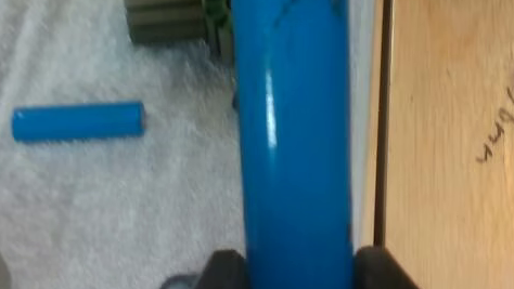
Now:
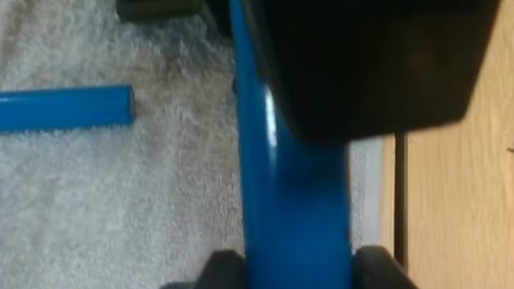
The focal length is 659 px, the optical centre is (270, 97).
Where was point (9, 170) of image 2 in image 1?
[32, 175]
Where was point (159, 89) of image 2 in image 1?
[167, 104]
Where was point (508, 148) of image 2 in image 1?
[476, 159]
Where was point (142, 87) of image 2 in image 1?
[151, 102]
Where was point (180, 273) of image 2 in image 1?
[184, 266]
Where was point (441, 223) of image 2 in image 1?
[416, 224]
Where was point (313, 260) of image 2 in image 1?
moved
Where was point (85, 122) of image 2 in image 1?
[100, 133]
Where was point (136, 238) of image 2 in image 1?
[145, 236]
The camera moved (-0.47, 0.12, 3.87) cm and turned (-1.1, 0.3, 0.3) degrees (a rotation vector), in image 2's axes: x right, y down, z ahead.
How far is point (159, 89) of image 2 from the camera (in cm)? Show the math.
Match in image 1: (167, 104)
Lens distortion: small
Corrected for the turn = (167, 104) rotated by (1.1, -0.3, -0.3) degrees = (163, 92)
Parallax in x = 163 - 159 = 4 px, too small to triangulate
Depth ≈ 31.8 cm
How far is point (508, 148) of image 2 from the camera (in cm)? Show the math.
Match in image 1: (476, 159)
Lens distortion: small
Corrected for the turn = (476, 159) rotated by (1.1, -0.3, -0.3) degrees = (472, 145)
Parallax in x = 472 - 508 = -36 px
Pixels from centre = 472 - 270 = 202 px
Depth = (focal length · move right - pixels from centre · move ahead) / parallax = (659 · (-0.47) - 202 · 3.87) / (-36) = (-309.73 - 781.74) / (-36) = -1091.47 / (-36) = 30.3 cm
